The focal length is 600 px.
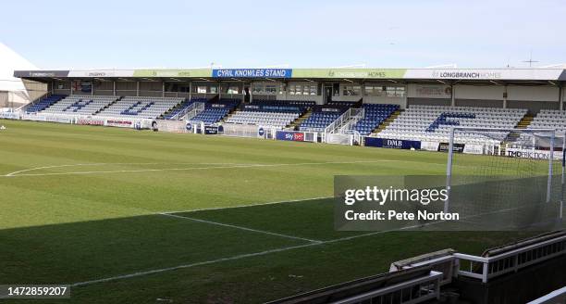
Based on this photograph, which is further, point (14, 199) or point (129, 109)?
point (129, 109)

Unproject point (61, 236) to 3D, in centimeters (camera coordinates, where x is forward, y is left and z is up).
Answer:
(917, 336, -128)

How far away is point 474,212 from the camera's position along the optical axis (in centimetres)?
1212

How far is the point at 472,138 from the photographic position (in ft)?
121

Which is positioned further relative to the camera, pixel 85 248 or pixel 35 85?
pixel 35 85

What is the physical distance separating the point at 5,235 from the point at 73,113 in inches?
2294

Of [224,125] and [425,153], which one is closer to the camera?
[425,153]

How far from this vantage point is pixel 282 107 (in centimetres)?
5391

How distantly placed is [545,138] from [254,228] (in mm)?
8162

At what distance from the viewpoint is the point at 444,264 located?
6.88 m

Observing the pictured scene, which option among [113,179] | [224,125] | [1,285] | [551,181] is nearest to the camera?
[1,285]

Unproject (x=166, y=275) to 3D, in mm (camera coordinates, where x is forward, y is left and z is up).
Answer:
(7234, 1400, -1477)

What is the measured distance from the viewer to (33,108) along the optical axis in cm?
6981

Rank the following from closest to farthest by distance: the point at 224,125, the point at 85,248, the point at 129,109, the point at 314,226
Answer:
1. the point at 85,248
2. the point at 314,226
3. the point at 224,125
4. the point at 129,109

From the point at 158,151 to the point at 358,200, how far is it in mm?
18422

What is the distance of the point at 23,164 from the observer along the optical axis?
19812 millimetres

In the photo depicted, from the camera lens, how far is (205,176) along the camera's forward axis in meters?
18.5

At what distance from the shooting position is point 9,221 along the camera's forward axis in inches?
404

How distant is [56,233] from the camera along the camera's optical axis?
9414 millimetres

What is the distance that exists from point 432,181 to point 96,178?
30.0 ft

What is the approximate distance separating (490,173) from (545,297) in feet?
53.5

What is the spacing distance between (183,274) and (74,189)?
8125 mm

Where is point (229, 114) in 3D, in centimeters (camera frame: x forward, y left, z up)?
(5525, 486, 342)
